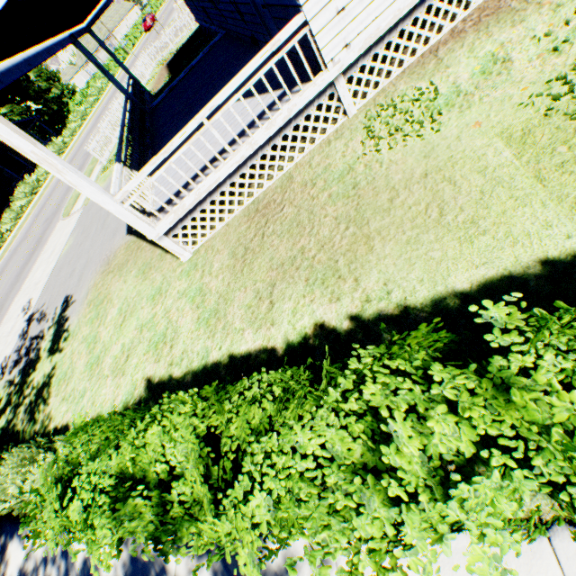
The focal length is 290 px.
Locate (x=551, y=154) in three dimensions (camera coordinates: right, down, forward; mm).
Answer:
(3271, -1660, 3578)

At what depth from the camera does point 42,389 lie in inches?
324

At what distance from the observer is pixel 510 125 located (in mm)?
4062

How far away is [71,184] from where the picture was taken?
529 cm

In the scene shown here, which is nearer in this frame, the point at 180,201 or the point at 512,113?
the point at 512,113

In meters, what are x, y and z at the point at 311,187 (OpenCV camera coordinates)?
(0.48, -2.03, 5.84)

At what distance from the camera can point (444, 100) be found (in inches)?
196

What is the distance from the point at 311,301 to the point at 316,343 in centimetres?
69

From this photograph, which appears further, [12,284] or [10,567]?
[12,284]

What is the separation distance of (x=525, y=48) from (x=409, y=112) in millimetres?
1776

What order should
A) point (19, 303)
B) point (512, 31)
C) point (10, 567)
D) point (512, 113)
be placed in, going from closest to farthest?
point (512, 113) → point (512, 31) → point (10, 567) → point (19, 303)

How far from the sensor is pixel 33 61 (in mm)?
6984

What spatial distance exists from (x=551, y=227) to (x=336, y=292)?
259 centimetres

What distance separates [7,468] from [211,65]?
1355cm

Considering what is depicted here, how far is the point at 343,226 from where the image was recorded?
4895mm

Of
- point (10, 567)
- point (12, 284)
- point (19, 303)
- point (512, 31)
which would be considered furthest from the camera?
point (12, 284)

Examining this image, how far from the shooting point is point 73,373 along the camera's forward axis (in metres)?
7.69

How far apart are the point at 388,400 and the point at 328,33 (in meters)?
6.17

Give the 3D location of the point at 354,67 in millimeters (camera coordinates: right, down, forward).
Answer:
(1305, -4360, 5684)

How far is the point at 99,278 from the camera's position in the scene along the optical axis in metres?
9.80

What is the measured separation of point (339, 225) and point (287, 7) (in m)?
4.11

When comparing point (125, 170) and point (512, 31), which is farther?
point (125, 170)

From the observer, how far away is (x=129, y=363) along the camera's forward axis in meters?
6.48
